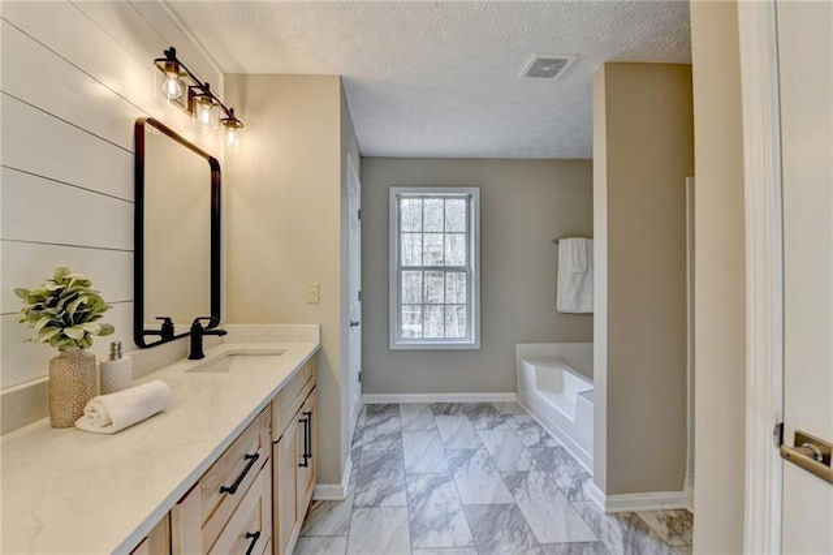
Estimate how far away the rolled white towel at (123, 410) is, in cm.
96.5
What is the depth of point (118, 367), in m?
1.160
